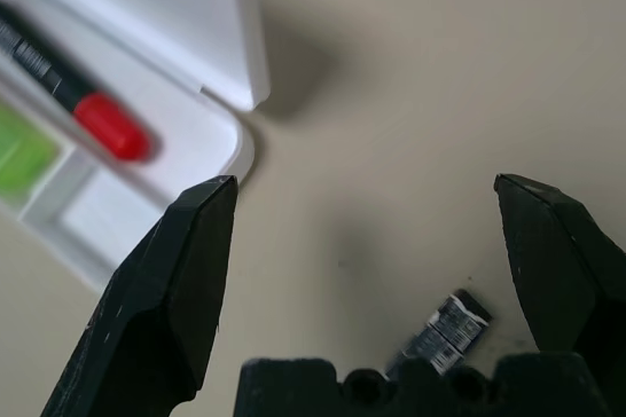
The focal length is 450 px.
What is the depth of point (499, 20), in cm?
19.4
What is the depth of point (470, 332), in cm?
15.6
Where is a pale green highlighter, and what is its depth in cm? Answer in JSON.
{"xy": [13, 154], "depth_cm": 19.6}
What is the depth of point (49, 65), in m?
0.20
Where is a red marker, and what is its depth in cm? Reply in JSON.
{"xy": [92, 108], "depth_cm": 19.5}
